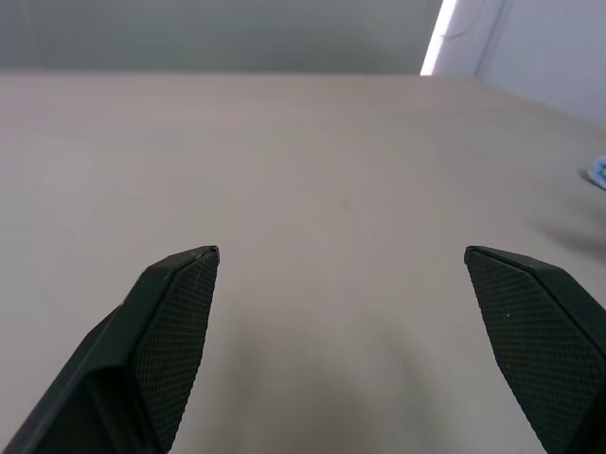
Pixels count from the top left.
1. How far does the spot at pixel column 501, row 35 lie from the point of view of this shot?
A. 44 centimetres B. 81 centimetres
B
2. Along the viewing direction, how far away is the spot at pixel column 168, row 414?
A. 3 centimetres B. 7 centimetres
B
3. How far does the spot at pixel column 505, row 272 sit from the spot at pixel column 515, row 371?
2 centimetres.
4. The spot at pixel column 501, row 35 is how far from the spot at pixel column 194, row 338?
A. 272 centimetres B. 98 centimetres C. 163 centimetres D. 455 centimetres
B
5. distance camera the spot at pixel column 194, row 338
A. 8 centimetres B. 14 centimetres
A
